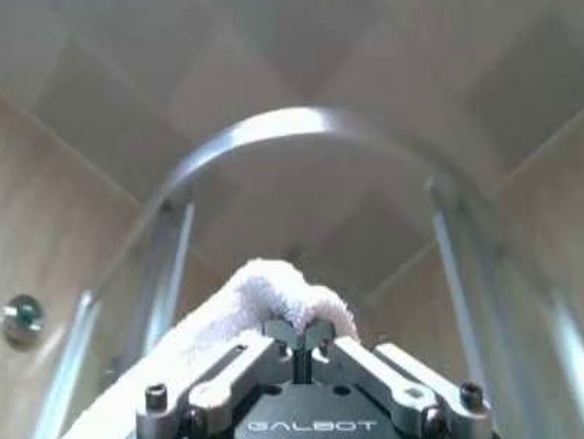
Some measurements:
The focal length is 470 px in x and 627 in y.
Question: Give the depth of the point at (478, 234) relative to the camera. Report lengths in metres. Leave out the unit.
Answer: 1.01

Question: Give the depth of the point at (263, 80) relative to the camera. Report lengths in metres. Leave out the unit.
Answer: 1.33

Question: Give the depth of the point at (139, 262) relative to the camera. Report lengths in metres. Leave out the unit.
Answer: 1.12

